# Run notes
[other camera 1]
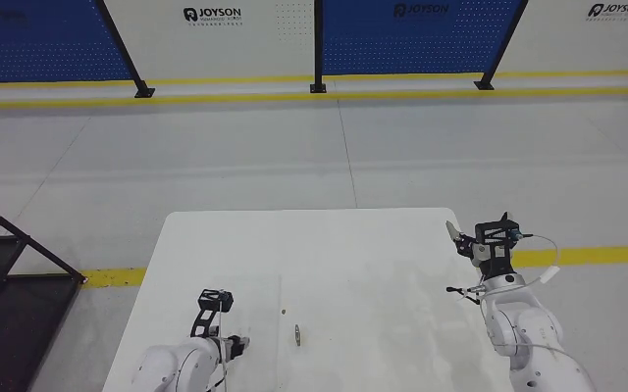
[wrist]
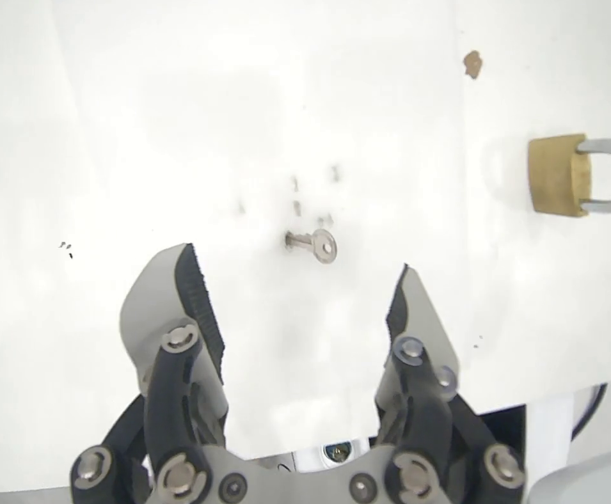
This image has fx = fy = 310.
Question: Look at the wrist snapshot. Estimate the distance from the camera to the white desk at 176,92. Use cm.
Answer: 16.3 cm

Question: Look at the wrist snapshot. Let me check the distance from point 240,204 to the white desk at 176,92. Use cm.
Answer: 6.5 cm

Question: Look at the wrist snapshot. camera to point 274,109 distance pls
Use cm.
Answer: 16.9 cm

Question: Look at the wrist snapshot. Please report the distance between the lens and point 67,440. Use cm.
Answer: 20.6 cm

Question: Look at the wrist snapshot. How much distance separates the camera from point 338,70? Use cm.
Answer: 16.6 cm

